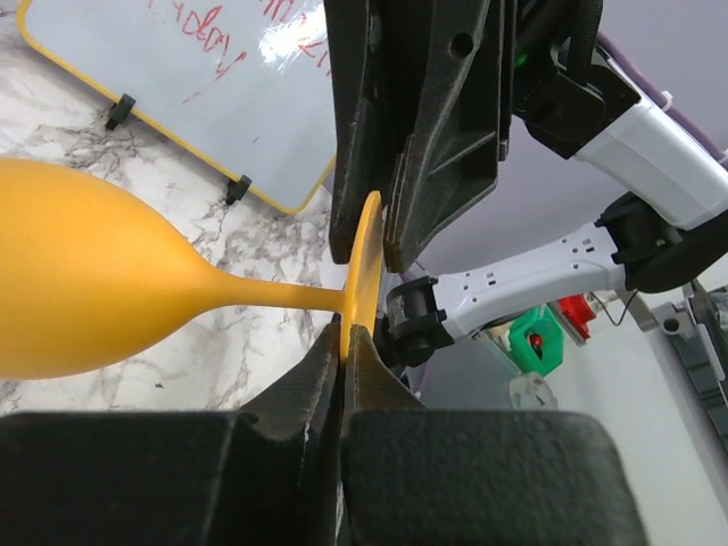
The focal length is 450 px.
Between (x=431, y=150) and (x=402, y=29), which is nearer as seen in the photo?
(x=431, y=150)

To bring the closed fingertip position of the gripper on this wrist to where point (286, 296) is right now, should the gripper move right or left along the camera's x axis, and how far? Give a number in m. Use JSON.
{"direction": "left", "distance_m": 0.021}

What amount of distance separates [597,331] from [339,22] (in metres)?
3.104

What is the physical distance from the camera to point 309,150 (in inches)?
23.23

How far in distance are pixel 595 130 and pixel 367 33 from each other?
200mm

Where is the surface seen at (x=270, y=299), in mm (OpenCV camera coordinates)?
(-33, 7, 150)

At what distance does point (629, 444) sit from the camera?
232.6 centimetres

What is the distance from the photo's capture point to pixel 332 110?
1.924 ft

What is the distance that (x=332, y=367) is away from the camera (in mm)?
104

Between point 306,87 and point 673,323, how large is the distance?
0.736 m

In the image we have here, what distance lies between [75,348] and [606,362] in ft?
9.911

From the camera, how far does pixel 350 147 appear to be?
0.172 metres

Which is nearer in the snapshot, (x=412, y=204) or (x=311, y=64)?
(x=412, y=204)

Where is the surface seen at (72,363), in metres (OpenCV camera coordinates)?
(-0.098, 0.028, 0.146)

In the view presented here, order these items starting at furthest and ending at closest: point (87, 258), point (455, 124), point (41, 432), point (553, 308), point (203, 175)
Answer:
point (553, 308)
point (203, 175)
point (455, 124)
point (87, 258)
point (41, 432)

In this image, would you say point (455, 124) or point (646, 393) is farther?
point (646, 393)

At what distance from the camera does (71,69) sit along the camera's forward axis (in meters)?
0.449

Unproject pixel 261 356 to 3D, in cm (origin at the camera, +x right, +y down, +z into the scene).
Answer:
(-11.7, 8.5, 48.8)

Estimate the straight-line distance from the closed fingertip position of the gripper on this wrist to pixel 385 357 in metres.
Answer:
0.405

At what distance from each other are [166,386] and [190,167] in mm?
278

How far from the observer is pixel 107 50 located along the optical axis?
1.496ft

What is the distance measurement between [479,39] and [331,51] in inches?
2.25

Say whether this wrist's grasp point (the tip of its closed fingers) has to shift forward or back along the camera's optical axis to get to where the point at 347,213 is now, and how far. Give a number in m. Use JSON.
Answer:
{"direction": "forward", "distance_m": 0.027}

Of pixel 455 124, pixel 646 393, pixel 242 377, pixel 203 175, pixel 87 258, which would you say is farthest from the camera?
pixel 646 393

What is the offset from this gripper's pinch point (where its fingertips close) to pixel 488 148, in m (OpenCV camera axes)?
(0.055, -0.071, 0.030)

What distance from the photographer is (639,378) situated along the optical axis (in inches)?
98.44

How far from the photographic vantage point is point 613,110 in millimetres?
287
